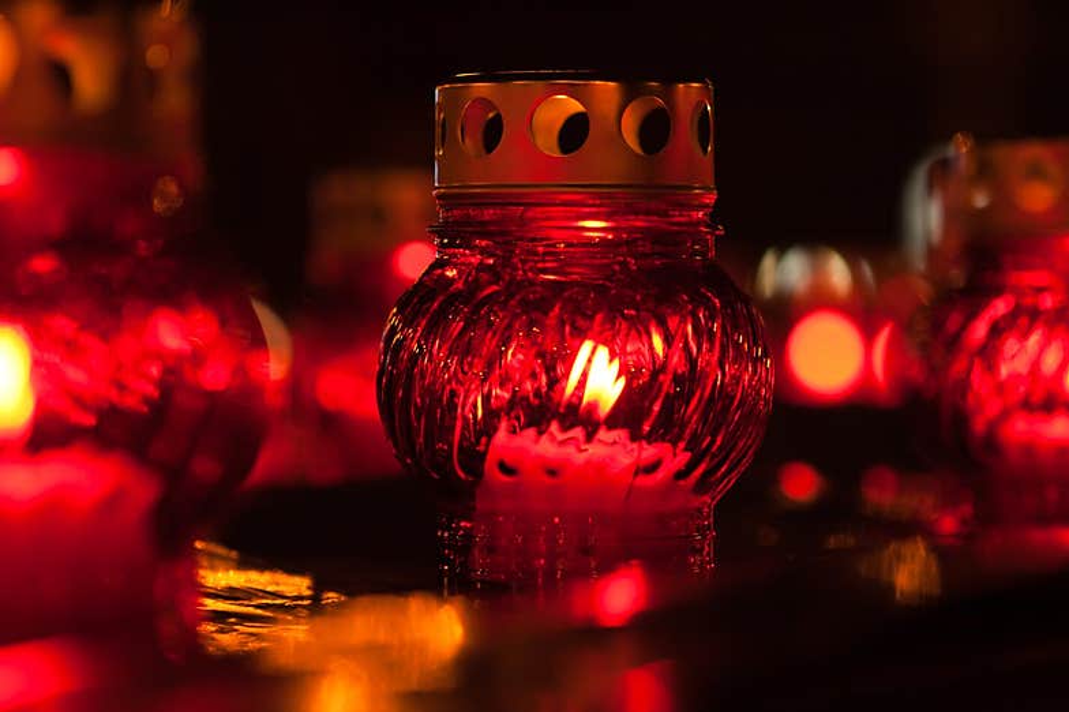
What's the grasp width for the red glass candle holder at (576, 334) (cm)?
Somewhere near 9.0 cm.
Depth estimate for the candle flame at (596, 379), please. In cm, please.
75.3 cm, roughly.
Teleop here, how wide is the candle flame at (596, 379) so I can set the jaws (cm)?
Something like 1.3 cm.
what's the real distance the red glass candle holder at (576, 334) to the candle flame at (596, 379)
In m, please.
Best guess: 0.012 m.
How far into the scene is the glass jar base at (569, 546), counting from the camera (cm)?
Estimated at 76.8 cm.
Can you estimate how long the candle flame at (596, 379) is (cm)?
Probably 1.9 cm.
